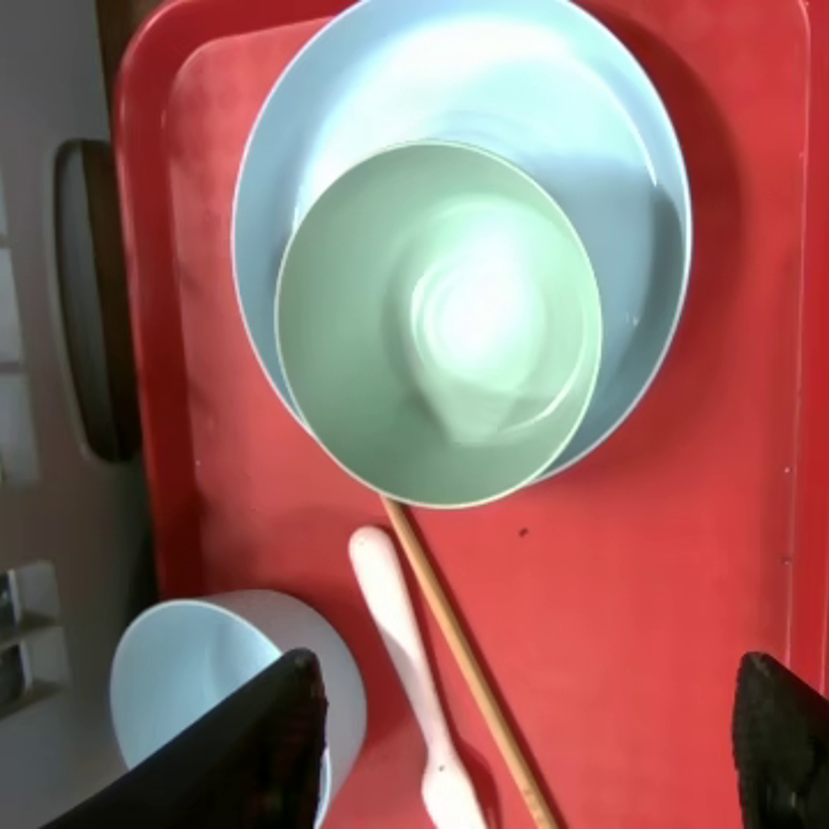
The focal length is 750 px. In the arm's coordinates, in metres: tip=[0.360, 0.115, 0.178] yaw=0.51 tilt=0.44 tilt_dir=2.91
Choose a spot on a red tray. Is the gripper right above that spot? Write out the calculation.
Red tray: pixel (650, 567)
Spot straight below the gripper: (700, 446)
Offset right in the picture ≈ -0.017 m
Offset up in the picture ≈ -0.048 m
Picture right, in the arm's axes = (cos(yaw), sin(yaw)) = (cos(0.51), sin(0.51)) = (0.873, 0.488)
Picture up, in the arm's axes = (-sin(yaw), cos(yaw)) = (-0.488, 0.873)
Move = offset right × picture right + offset up × picture up = -0.017 × (0.873, 0.488) + (-0.048) × (-0.488, 0.873) = (0.009, -0.050) m
Target = tip + move = (0.360, 0.115) + (0.009, -0.050) = (0.369, 0.065) m
Distance to move = √(0.009² + (-0.050)²) = 0.051 m
Lined up (within 0.02 m)? 0.051 ≥ 0.02, so no
